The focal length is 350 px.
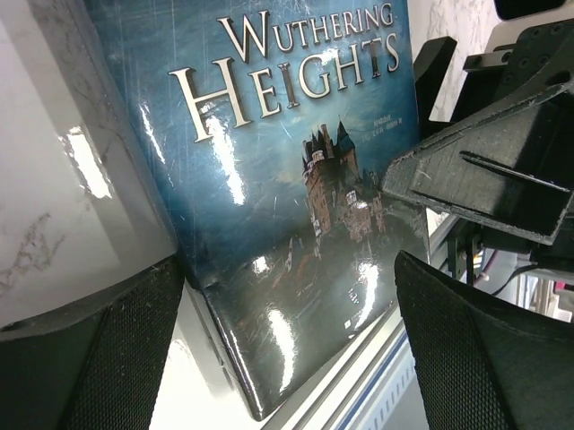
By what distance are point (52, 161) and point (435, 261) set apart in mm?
370

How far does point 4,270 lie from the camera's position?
10.6 cm

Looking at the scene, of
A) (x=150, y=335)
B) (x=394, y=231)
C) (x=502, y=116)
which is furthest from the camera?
(x=394, y=231)

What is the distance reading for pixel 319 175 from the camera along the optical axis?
158mm

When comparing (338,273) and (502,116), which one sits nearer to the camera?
(502,116)

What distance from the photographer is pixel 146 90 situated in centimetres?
10.7

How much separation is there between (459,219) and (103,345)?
16.71 inches

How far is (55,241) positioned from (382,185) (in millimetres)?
117

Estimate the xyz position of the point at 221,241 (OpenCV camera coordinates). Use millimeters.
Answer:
(-26, 10, 133)

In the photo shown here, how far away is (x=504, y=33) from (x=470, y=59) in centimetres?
2.4

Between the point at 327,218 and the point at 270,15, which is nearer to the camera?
the point at 270,15

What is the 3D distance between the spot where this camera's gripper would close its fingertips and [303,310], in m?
0.033

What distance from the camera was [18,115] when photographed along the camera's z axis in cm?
10.4

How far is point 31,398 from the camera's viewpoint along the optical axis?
64 mm

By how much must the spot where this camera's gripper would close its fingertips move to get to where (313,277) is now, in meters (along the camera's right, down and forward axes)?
(0.012, 0.010, 0.018)

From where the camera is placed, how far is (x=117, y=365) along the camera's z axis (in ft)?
0.305

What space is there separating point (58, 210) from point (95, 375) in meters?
0.060

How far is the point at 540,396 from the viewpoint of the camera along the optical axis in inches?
2.48

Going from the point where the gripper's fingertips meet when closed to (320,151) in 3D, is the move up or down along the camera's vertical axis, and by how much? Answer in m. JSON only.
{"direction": "up", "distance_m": 0.047}

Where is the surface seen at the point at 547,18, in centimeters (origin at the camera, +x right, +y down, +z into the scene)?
(14.1, -10.9, 19.2)

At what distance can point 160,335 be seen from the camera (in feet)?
0.401

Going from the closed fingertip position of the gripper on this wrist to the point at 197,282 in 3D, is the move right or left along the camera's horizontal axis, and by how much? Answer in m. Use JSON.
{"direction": "left", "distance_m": 0.033}

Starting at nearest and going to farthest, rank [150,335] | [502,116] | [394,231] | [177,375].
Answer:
[150,335] < [502,116] < [177,375] < [394,231]

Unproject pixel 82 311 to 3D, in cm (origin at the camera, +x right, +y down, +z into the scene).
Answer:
(-5.3, 2.4, 8.7)

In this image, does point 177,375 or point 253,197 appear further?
point 177,375

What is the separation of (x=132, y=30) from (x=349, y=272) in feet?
0.457

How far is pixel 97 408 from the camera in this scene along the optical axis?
0.275ft
